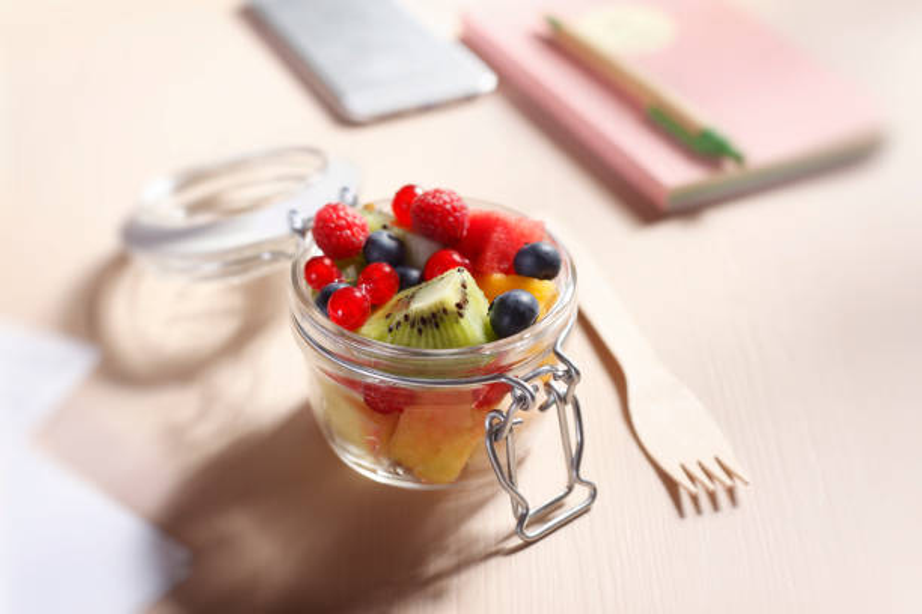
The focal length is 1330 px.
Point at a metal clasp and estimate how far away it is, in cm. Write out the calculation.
Pixel: (568, 443)
Edge pixels: (538, 539), (564, 333)
Size in the image = √((564 - 538)² + (539 - 333)²) = 208 px
Physical size ≈ 6.2 cm
Distance from the camera = focal length · physical size / size in the image = 1330 · 6.2 / 208 = 39.6 cm
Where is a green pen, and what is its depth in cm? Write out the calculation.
Pixel: (645, 95)
Edge pixels: (547, 20), (743, 163)
Size in the image = √((743 - 547)² + (163 - 20)²) = 243 px
Physical size ≈ 10.7 cm
Distance from the camera = focal length · physical size / size in the image = 1330 · 10.7 / 243 = 58.6 cm
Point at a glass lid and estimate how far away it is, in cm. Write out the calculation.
Pixel: (237, 211)
Edge pixels: (125, 244), (357, 172)
Size in the image = √((357 - 125)² + (244 - 172)²) = 243 px
Physical size ≈ 9.5 cm
Distance from the camera = focal length · physical size / size in the image = 1330 · 9.5 / 243 = 52.0 cm
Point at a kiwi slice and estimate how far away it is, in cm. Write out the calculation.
Pixel: (434, 315)
Edge pixels: (359, 330), (488, 306)
Size in the image = √((488 - 359)² + (330 - 306)²) = 131 px
Physical size ≈ 3.9 cm
Distance from the camera = focal length · physical size / size in the image = 1330 · 3.9 / 131 = 39.6 cm
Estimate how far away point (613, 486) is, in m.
0.42
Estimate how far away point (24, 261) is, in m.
0.53
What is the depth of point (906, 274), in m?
0.52
